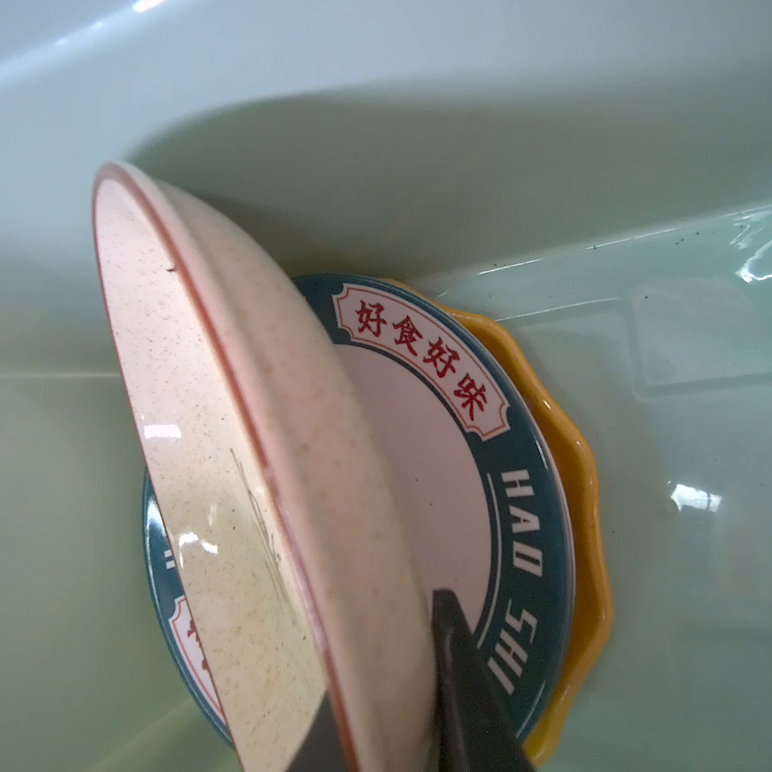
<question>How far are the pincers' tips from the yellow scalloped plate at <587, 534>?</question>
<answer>8.2 centimetres.</answer>
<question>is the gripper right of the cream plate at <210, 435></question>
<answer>Yes.</answer>
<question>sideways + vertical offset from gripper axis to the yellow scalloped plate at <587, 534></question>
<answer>Right 6.3 centimetres, down 2.6 centimetres.</answer>
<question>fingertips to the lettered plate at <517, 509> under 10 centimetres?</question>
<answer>Yes.</answer>
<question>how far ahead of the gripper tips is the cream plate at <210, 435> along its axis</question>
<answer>7.2 centimetres.</answer>
